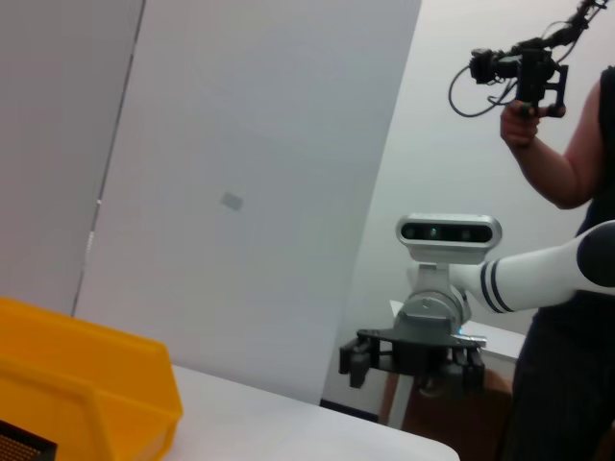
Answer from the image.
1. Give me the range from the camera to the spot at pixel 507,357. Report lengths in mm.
Around 1982 mm
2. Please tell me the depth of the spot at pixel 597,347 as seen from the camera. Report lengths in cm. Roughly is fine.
Around 99 cm
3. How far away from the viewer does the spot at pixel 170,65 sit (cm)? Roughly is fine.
Around 85 cm
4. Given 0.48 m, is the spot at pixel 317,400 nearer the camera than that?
Nope
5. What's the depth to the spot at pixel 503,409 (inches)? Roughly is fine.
Around 95 in
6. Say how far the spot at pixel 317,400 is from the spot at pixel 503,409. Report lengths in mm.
Around 1786 mm
